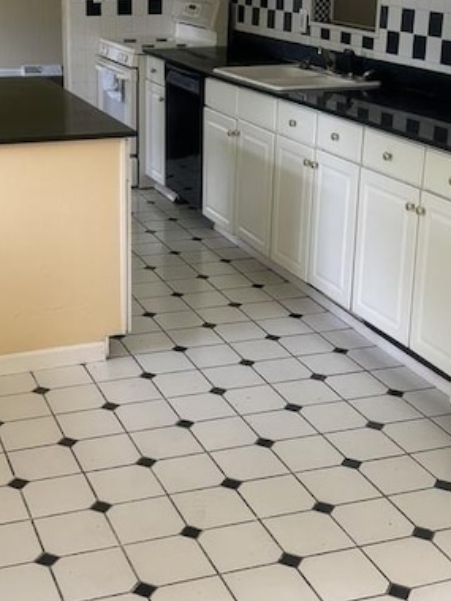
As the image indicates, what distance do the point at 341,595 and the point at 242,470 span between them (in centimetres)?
64

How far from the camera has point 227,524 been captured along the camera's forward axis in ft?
9.40

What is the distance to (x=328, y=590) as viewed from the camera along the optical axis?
2601 mm

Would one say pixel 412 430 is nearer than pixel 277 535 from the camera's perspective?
No

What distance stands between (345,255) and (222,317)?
0.60m

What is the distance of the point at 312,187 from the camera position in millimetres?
4331

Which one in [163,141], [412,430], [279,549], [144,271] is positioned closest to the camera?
[279,549]

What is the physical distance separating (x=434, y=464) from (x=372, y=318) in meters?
0.91

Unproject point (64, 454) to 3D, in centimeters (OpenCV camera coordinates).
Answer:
(-52, 50, 319)

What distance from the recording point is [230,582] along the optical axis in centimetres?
261

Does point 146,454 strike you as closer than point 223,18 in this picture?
Yes

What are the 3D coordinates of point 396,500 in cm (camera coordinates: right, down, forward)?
(51, 59, 301)

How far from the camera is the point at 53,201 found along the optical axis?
3.65 m

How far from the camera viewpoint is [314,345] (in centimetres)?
406

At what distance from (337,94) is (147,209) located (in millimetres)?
1718

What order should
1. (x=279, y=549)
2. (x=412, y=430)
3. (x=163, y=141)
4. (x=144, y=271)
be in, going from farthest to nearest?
(x=163, y=141), (x=144, y=271), (x=412, y=430), (x=279, y=549)

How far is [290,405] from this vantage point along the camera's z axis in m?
3.56

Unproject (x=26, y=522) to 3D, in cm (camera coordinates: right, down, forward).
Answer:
(-57, 63, 283)

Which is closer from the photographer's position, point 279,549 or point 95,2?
point 279,549

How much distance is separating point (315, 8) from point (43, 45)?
6221mm

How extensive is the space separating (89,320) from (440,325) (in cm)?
133

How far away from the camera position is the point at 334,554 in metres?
2.75

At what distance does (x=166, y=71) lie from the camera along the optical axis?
564cm
